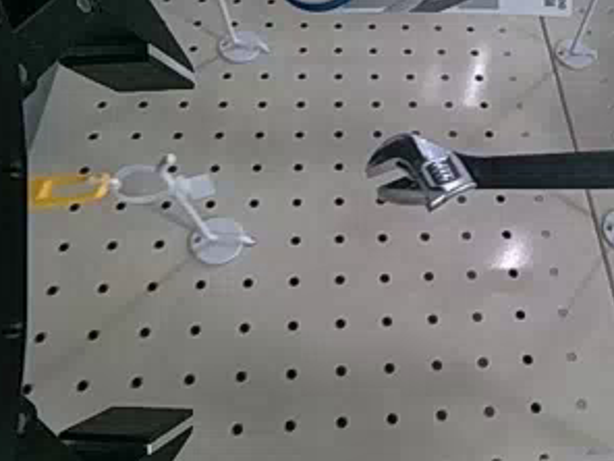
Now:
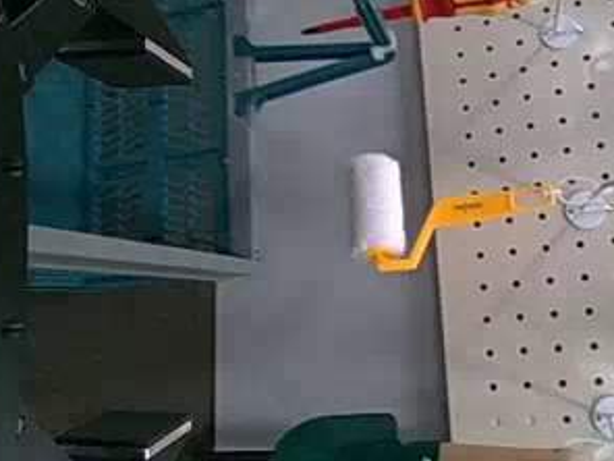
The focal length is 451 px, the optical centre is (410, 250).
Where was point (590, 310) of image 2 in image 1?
[190, 378]
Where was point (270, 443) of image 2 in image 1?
out of view
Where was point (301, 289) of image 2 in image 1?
out of view
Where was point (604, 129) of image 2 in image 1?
[265, 151]
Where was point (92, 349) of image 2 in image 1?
out of view
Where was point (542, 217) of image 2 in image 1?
[159, 245]
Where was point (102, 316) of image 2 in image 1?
out of view
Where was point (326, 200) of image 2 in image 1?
out of view
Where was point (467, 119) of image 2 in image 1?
[101, 118]
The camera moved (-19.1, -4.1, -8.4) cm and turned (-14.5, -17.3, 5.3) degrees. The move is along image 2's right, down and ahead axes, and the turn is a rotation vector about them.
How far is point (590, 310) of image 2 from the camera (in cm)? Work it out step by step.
Match in image 1: (190, 378)
Lens distortion: small
Corrected for the turn = (190, 378) rotated by (14.5, 17.3, -5.3) degrees = (352, 266)
Shift in x = 352 - 590 = -238 px
Pixels from centre = 352 - 410 = -58 px
Depth = (focal length × move right - pixels from centre × move ahead) / shift = (451 × (-19.1) - (-58) × (-8.4)) / (-238) = (-8614.1 - 487.2) / (-238) = -9101.3 / (-238) = 38.2 cm
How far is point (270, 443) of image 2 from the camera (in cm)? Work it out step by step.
Match in image 1: out of view, so can't triangulate
Depth ≈ 45.8 cm
